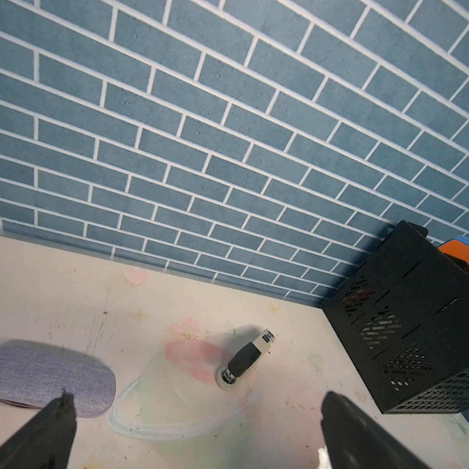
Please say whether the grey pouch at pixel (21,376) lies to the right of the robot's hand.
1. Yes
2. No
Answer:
2
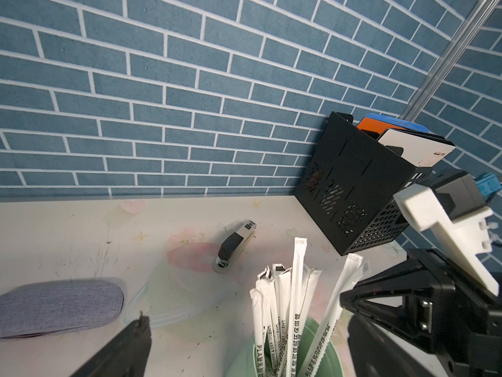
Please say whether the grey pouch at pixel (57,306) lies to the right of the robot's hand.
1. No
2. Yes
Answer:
1
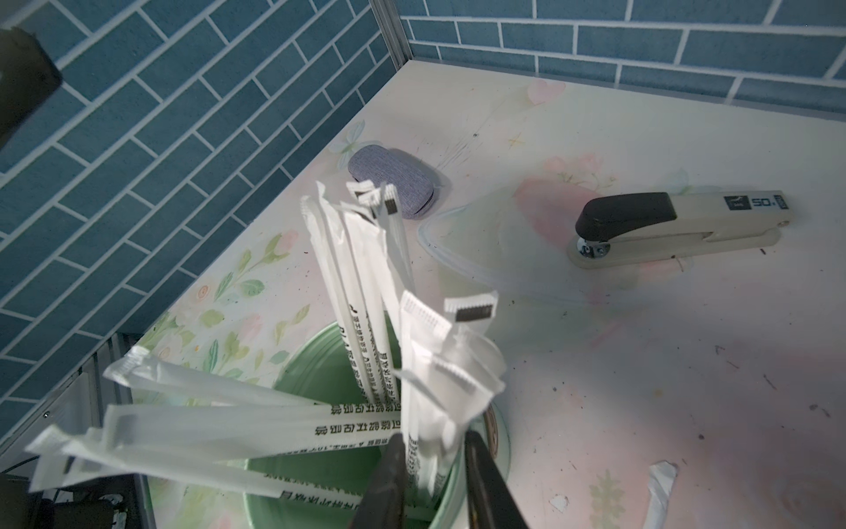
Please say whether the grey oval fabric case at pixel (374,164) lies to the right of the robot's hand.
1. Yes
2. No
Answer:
2
